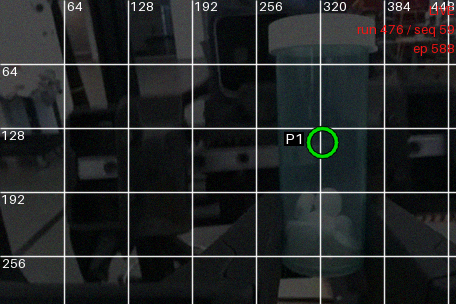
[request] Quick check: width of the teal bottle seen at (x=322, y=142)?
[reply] About 2.3 cm.
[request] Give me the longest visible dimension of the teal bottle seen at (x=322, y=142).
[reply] I'd say 6.6 cm.
